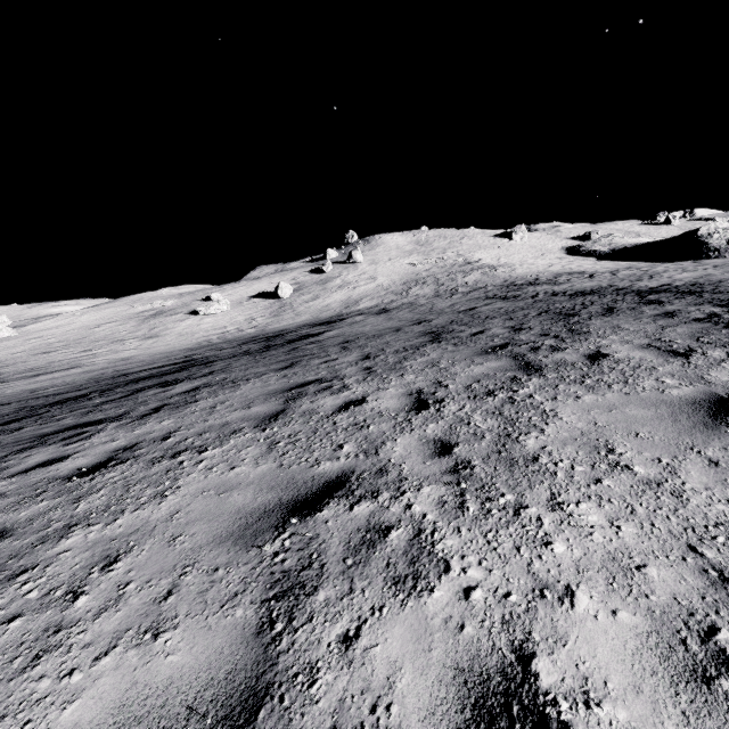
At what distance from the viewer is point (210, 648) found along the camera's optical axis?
192 centimetres

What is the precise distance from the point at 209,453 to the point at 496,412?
346 cm

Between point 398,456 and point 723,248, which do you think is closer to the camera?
point 398,456

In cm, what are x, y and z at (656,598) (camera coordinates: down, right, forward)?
(122, 153, 190)

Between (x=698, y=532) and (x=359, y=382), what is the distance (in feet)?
16.1

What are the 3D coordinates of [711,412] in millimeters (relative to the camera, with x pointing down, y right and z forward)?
(484, 3464, 3641)

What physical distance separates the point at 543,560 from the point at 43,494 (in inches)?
189

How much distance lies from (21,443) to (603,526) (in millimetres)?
8006

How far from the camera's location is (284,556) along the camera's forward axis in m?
2.49

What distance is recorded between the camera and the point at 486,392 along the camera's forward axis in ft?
16.8

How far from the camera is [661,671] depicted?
158cm

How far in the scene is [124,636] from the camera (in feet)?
6.73

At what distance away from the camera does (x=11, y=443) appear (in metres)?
6.04

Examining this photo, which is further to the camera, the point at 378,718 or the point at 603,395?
the point at 603,395

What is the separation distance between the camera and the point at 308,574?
231 centimetres

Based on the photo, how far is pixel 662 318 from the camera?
800cm

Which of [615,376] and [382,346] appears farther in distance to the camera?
[382,346]

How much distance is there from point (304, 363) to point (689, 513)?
319 inches

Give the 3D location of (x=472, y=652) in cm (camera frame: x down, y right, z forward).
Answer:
(137, 51, 174)

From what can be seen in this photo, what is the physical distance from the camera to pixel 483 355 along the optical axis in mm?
7172

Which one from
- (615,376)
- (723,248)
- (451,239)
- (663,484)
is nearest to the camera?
(663,484)

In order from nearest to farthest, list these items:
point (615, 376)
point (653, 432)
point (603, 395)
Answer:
1. point (653, 432)
2. point (603, 395)
3. point (615, 376)

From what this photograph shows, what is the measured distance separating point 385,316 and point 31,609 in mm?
22114
